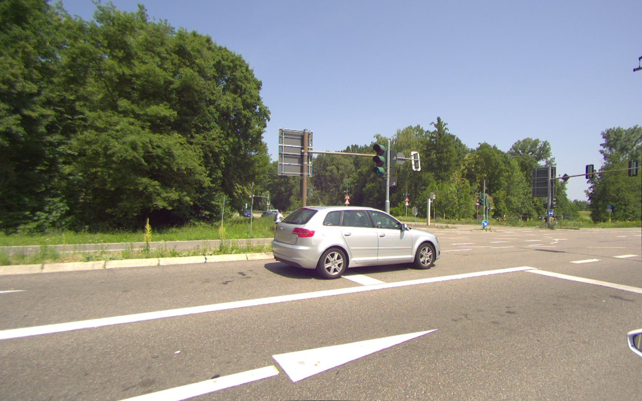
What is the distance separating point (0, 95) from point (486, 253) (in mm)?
23060

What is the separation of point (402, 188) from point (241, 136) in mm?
55053

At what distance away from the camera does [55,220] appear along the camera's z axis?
19845mm

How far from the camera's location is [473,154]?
79761mm

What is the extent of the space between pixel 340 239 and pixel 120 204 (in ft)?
59.2

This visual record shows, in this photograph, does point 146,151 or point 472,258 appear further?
point 146,151

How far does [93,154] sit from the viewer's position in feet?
71.7

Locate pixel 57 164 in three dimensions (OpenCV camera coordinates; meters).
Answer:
(-17.67, -2.46, 21.84)

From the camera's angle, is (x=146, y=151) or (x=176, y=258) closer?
(x=176, y=258)

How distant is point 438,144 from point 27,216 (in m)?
68.5

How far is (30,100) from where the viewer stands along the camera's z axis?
17.3 m

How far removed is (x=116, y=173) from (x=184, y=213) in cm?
828

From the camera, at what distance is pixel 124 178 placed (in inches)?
740

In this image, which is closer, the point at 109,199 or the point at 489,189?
the point at 109,199

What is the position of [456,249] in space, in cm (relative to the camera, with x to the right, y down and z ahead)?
(452, 153, 1114)

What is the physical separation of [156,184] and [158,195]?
666 mm

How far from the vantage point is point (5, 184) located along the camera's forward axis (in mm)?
18354

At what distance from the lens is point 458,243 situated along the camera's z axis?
13751 millimetres

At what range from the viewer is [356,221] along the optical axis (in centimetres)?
705

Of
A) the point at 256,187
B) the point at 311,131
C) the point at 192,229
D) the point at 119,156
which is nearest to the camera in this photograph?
the point at 119,156

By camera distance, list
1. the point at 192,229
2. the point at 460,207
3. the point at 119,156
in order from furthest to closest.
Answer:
the point at 460,207 > the point at 192,229 > the point at 119,156

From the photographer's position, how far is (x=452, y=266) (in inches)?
308

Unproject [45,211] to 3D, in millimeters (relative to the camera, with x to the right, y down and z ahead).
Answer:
(-16319, 466, 19314)
